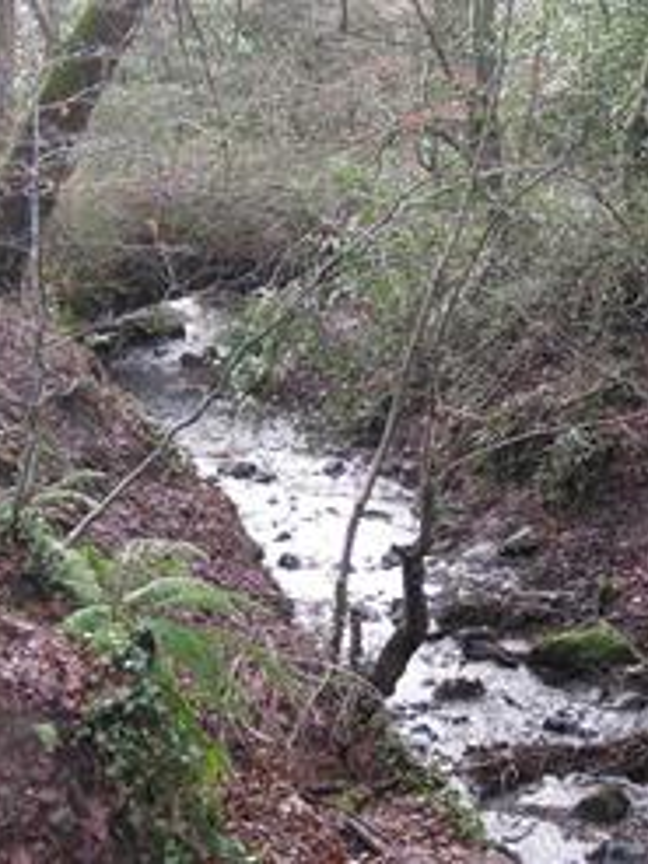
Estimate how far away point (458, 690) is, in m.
10.078
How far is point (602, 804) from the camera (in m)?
8.336
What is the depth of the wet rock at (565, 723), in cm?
956.6
